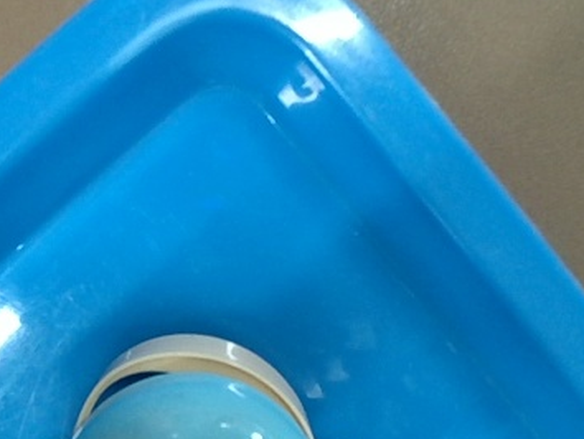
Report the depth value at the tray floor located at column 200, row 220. Seen from the camera, the tray floor located at column 200, row 220 lies at a depth of 15.9 centimeters.
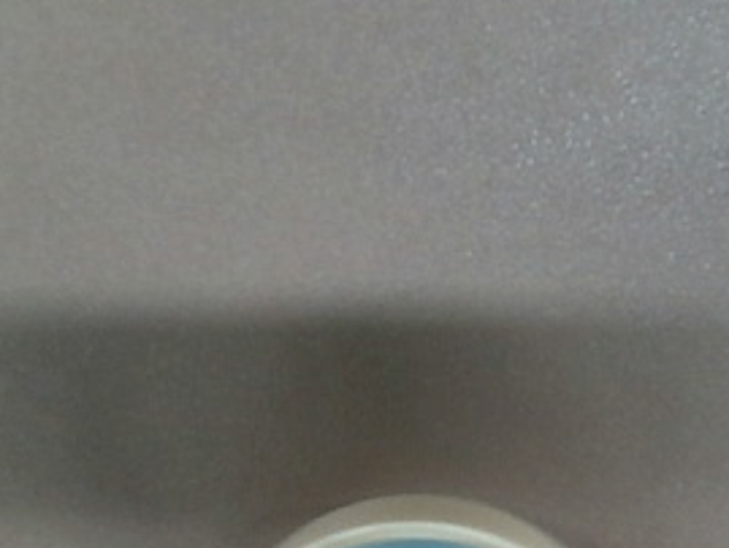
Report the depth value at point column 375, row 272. Seen from the camera, point column 375, row 272 lies at a depth of 15.2 centimeters.
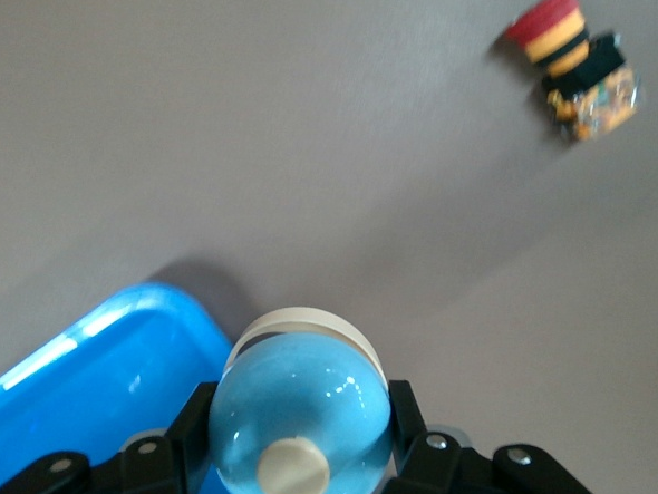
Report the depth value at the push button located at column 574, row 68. Seen from the camera, the push button located at column 574, row 68 lies at a depth of 22.6 centimeters.
